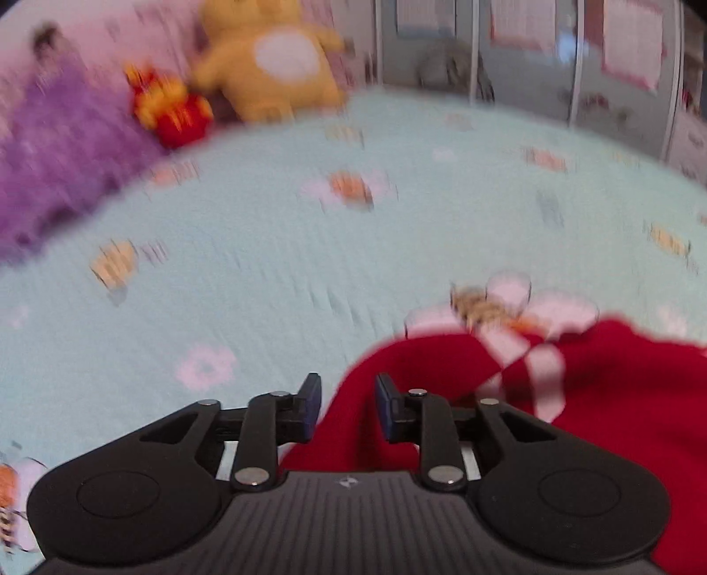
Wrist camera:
Find out if pixel (123, 408) is farther than 10 cm from the camera -> yes
Less than 100 cm between the lens and pixel (331, 178)? -> yes
Please report the distance between the lens and pixel (360, 251). -> approx. 33.2 cm
Find the distance between pixel (530, 258) and the camera. -> approx. 31.2 cm
How far does pixel (592, 270) lie from the point of view of this shot? -> approx. 29.2 cm
the depth at pixel (403, 269)? -> approx. 30.9 cm
